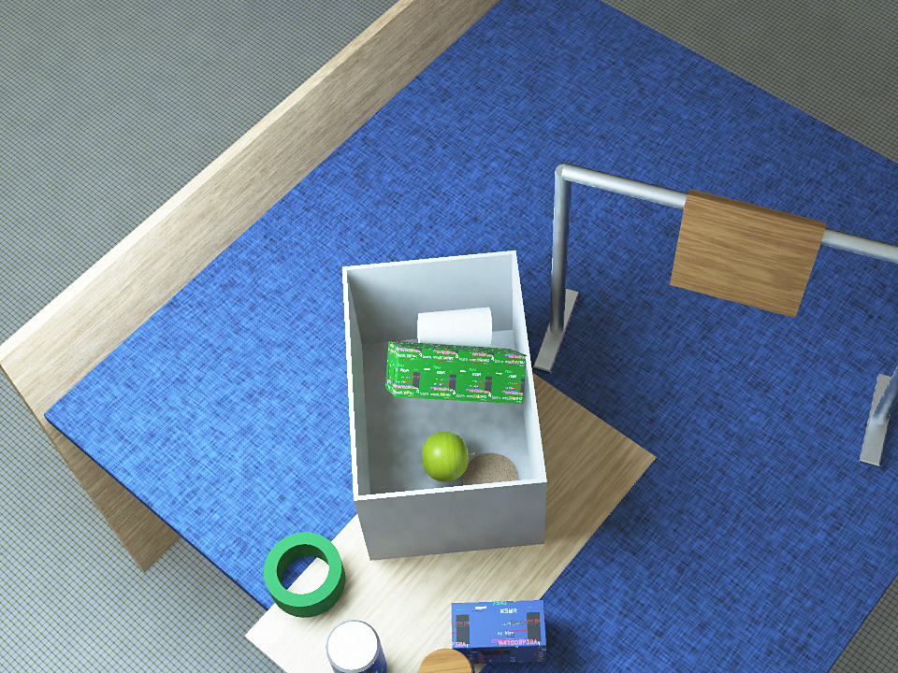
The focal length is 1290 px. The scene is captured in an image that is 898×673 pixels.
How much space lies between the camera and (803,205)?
221.9 cm

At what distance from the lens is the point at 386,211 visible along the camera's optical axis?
88.73 inches

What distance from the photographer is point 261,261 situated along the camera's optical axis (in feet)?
7.258

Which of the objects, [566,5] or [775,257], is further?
[566,5]

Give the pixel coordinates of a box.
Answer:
(455, 372)

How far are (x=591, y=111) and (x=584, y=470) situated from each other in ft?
2.355

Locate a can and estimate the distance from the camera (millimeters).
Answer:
(355,649), 1740 millimeters

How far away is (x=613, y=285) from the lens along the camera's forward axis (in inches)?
84.76

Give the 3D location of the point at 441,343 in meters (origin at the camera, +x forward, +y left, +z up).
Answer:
(1.919, 0.010, -0.010)

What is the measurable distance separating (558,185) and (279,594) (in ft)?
2.301

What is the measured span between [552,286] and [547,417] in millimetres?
209

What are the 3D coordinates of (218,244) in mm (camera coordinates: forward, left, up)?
(2204, 393, 157)

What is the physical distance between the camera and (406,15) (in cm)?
226.9

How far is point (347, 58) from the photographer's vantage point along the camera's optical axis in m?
2.198

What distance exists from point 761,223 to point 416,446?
2.127 ft

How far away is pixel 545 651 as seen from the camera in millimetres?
1789

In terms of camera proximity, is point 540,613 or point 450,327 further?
point 450,327

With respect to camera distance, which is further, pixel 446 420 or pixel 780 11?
pixel 780 11

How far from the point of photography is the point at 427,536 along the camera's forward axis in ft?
6.108
